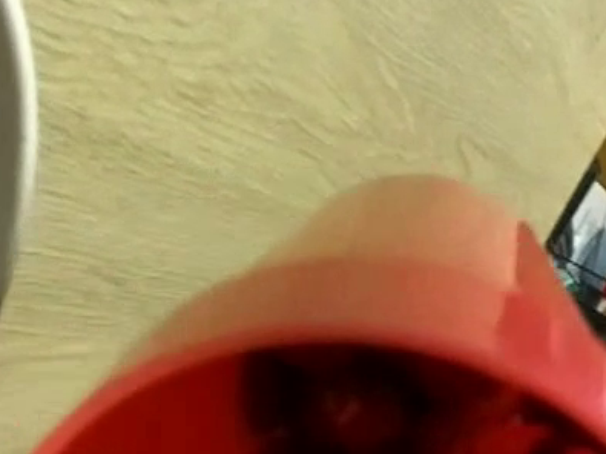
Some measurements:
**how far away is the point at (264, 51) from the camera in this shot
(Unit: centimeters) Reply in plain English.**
The point at (264, 51) lies at roughly 35.5 cm from the camera.

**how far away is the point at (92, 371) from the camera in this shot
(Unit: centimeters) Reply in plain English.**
The point at (92, 371) lies at roughly 36.0 cm from the camera.

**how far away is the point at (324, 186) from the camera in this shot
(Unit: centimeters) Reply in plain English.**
The point at (324, 186) lies at roughly 44.2 cm from the camera.

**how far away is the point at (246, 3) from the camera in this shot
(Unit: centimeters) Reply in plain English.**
The point at (246, 3) lies at roughly 33.3 cm from the camera.

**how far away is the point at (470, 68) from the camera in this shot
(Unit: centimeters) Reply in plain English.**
The point at (470, 68) lies at roughly 51.8 cm from the camera.

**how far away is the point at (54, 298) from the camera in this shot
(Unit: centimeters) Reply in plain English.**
The point at (54, 298) lies at roughly 32.2 cm from the camera.

